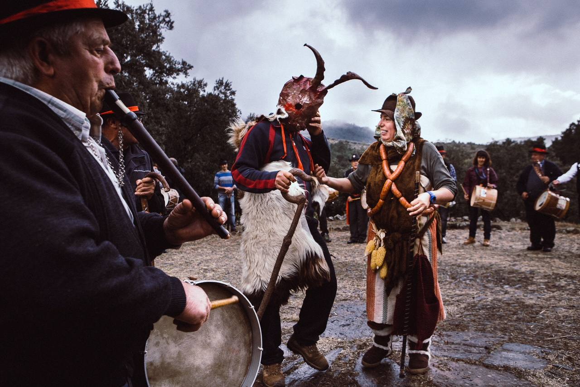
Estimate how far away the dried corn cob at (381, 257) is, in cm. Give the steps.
Edge pixels: (381, 246), (379, 268)
Real size: about 19.1 cm
Apparent size = sqrt((381 - 379)^2 + (268 - 246)^2) = 22 px
Focal length: about 410 px
Depth = focal length * real size / apparent size = 410 * 19.1 / 22 = 356.0 cm
